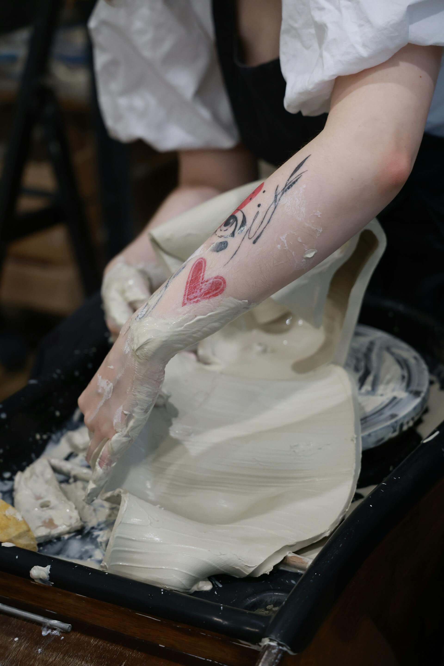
Input: What's the biggest dimension of the clay form on wheel?
Output: 0.420 m
